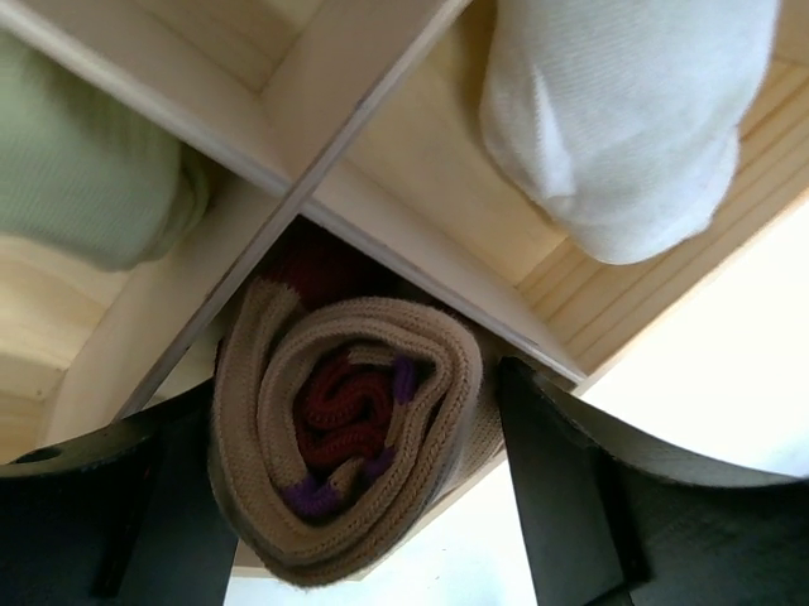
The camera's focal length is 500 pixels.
The pale olive-green sock at (76, 164) lies to the gripper's left.
Straight-line range from the fingertips to the rolled tan knit sock at (348, 461): 4.9 cm.
To line the gripper up with the pale wooden divided tray at (341, 76), it needs to move 0.5 cm left.
